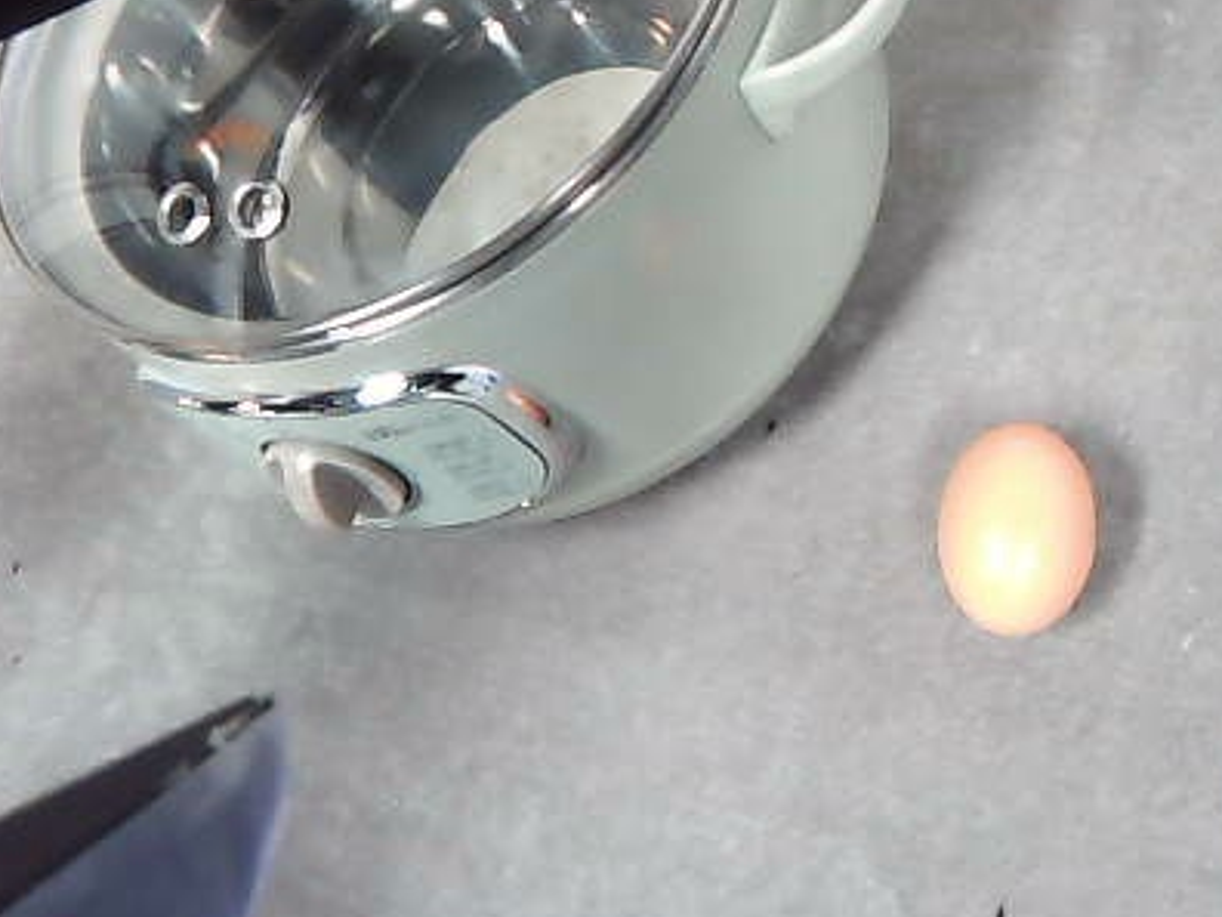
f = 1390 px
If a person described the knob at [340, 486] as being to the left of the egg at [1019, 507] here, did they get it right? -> Yes
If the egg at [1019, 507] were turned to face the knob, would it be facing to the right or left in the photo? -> Left
